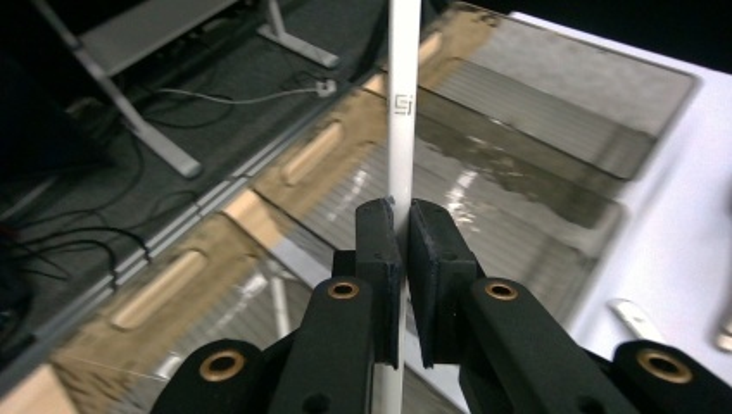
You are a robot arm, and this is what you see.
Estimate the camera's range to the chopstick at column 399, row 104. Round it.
Around 0.09 meters.
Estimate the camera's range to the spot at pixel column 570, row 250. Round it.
Around 0.34 meters.
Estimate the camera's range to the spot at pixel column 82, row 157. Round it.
Around 1.24 meters.
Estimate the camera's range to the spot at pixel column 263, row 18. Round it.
Around 1.88 meters.
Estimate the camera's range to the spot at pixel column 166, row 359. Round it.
Around 0.32 meters.
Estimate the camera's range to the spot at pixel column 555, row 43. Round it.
Around 0.40 meters.
